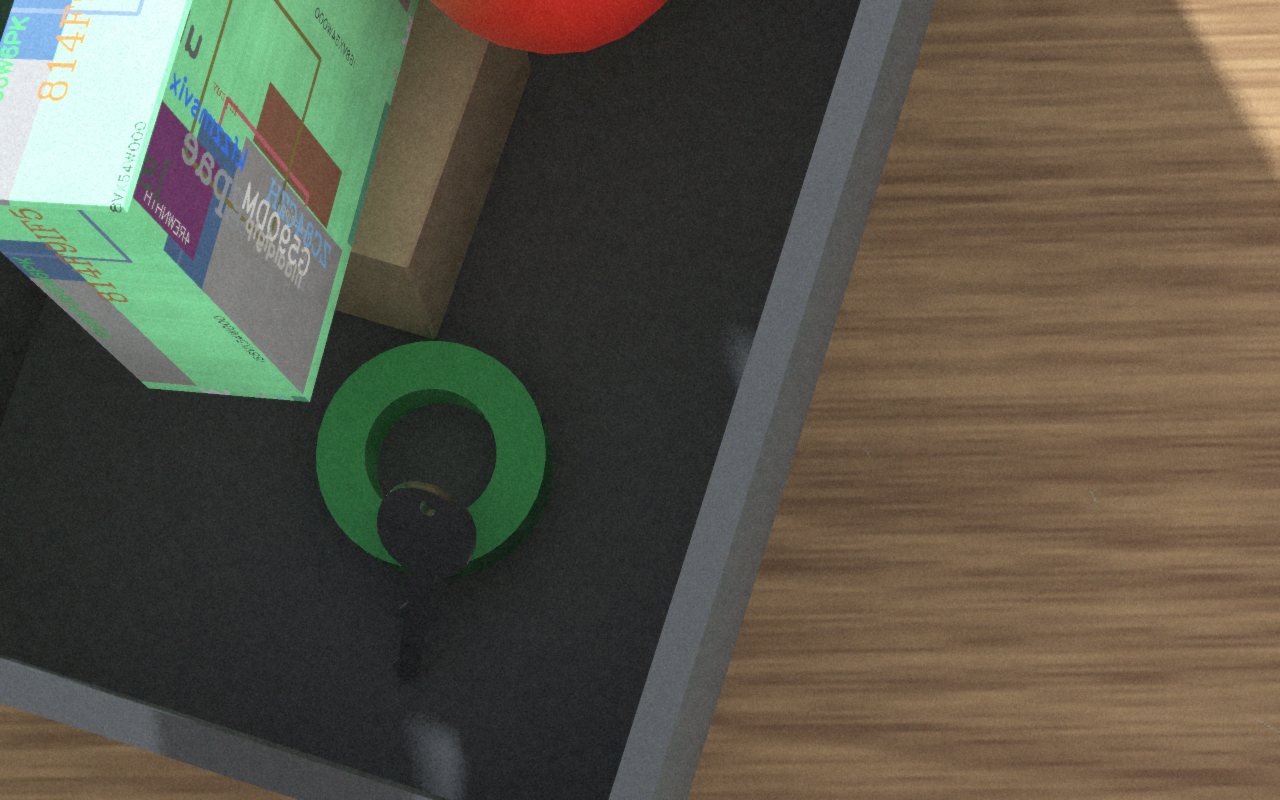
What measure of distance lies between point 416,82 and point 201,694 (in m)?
0.161

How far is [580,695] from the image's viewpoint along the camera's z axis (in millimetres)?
654

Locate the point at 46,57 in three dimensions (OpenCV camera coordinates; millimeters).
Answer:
(-113, -65, 514)

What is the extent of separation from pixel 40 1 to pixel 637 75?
19.8cm

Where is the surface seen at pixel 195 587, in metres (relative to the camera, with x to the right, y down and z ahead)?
(-0.110, 0.046, 0.665)

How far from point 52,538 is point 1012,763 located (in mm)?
242

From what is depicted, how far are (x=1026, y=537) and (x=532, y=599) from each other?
4.78 inches

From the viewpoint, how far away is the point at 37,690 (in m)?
0.544

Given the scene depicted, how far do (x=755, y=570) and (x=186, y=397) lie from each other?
0.150 m

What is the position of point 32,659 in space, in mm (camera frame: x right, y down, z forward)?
(-150, 64, 664)

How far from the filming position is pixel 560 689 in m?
0.654

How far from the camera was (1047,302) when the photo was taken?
66.7cm

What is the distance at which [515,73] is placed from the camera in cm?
66.4

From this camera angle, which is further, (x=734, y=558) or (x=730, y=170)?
(x=730, y=170)

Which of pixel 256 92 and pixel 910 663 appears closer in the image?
pixel 256 92

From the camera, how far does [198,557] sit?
2.186ft

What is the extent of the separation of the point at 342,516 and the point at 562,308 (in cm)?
7.7

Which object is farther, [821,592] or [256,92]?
[821,592]

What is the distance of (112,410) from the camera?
674mm

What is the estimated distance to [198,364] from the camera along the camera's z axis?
56.2cm

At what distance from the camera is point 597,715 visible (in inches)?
25.70
